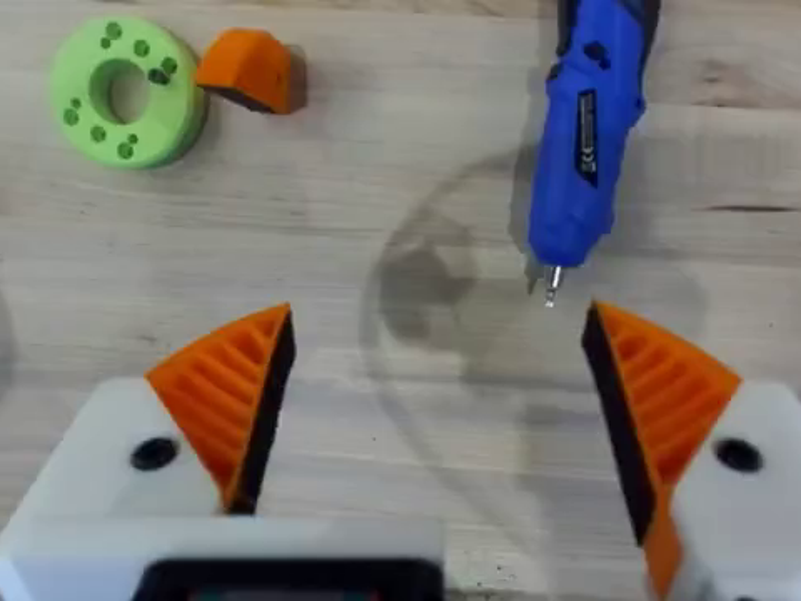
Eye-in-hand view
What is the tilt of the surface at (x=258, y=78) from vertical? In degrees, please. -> 2
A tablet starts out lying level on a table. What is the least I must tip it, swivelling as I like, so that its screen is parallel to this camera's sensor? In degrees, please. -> 11
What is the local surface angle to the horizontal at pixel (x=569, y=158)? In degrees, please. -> 17
